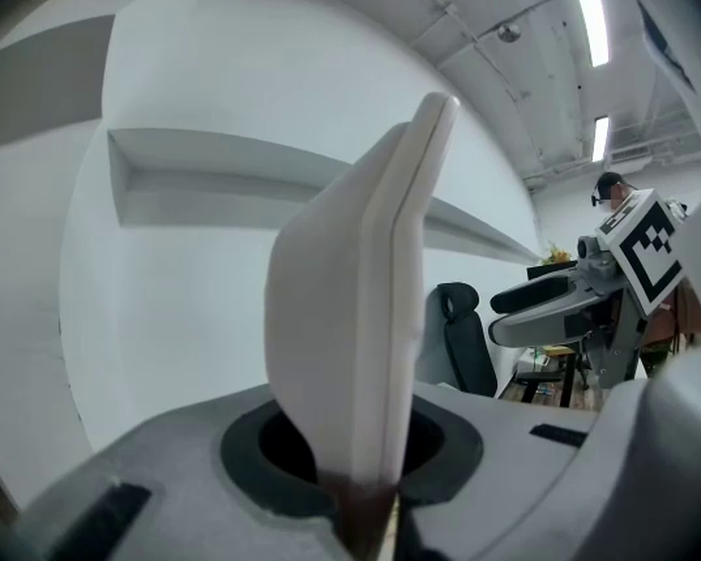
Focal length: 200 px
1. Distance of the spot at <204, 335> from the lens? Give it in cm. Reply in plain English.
The estimated depth of the spot at <204, 335> from the camera is 38.4 cm.
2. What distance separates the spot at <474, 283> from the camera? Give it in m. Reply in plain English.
Measured from the camera, the spot at <474, 283> is 1.146 m away.
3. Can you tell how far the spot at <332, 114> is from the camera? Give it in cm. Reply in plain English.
In camera coordinates, the spot at <332, 114> has a depth of 44.4 cm.
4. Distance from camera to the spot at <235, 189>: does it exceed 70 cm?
nope
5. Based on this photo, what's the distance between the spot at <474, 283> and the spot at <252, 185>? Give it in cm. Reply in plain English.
Measured in 3D, the distance from the spot at <474, 283> to the spot at <252, 185> is 128.5 cm.
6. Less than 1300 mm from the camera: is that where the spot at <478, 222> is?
yep
